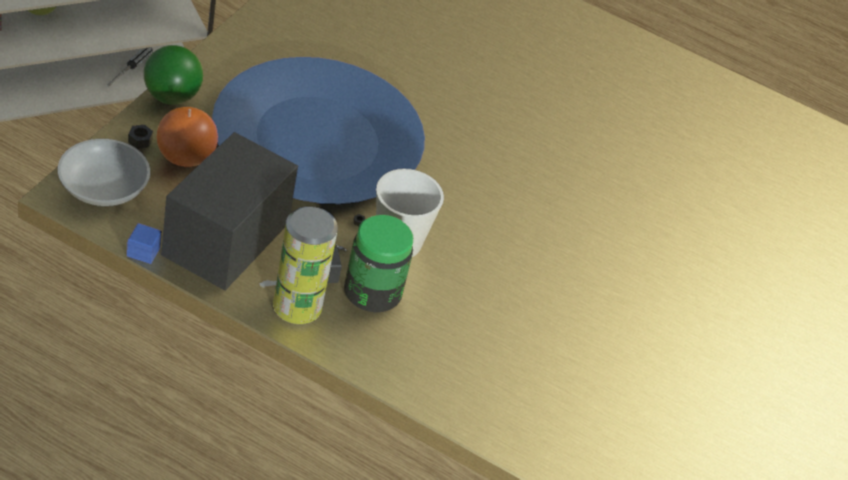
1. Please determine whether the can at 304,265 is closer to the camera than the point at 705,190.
yep
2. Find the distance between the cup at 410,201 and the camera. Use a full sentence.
Looking through the camera, the cup at 410,201 is about 1.82m away.
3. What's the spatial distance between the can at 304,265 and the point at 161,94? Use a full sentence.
Between the can at 304,265 and the point at 161,94, the distance is 0.36m.
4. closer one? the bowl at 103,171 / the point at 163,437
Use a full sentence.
In the depth comparison of the bowl at 103,171 and the point at 163,437, the closer one is the bowl at 103,171.
